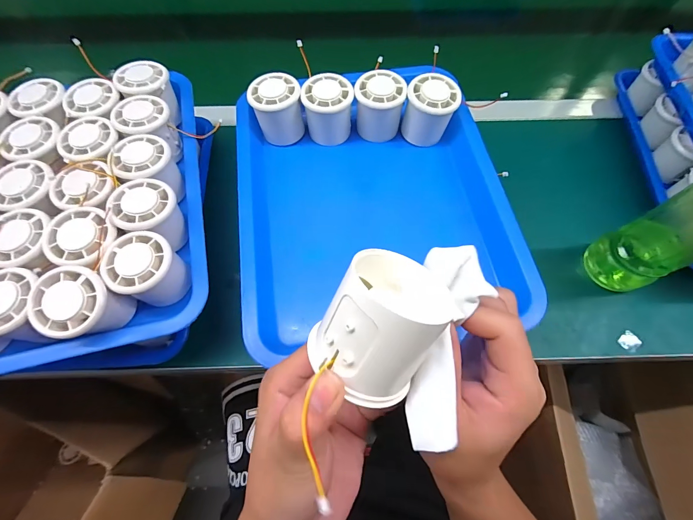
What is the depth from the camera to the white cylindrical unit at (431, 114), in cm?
37.1
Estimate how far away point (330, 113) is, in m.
0.350
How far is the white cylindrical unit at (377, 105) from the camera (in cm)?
38.1
